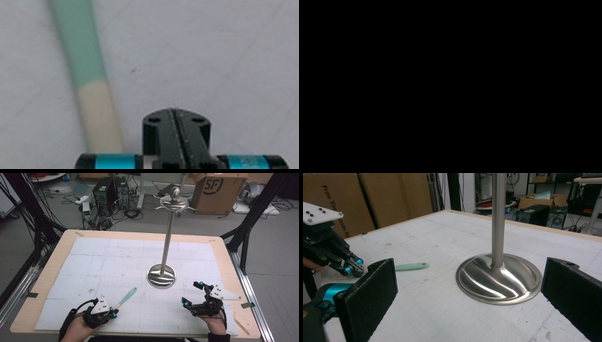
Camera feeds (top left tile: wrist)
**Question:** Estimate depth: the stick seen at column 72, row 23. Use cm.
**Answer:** about 14.2 centimetres

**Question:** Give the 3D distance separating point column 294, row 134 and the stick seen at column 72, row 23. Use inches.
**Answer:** about 3.5 inches

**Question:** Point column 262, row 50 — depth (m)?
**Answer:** about 0.138 metres

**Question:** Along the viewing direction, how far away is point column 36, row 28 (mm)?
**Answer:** about 141 millimetres

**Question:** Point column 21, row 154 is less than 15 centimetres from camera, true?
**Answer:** yes

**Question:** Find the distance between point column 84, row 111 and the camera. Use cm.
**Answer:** about 12.1 centimetres

